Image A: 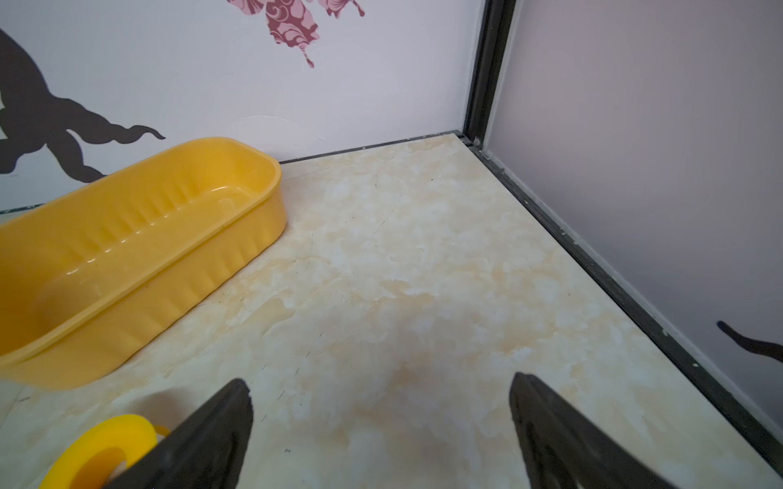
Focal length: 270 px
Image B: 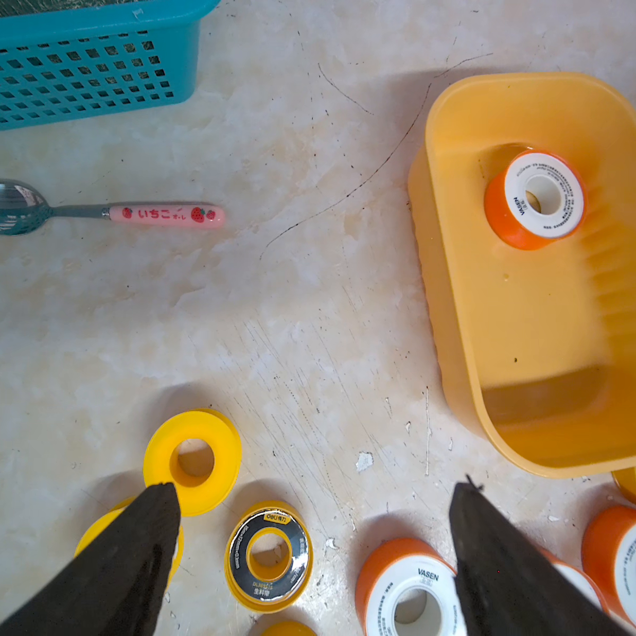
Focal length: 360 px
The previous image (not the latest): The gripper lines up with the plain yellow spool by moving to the left.
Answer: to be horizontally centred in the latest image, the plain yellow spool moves right.
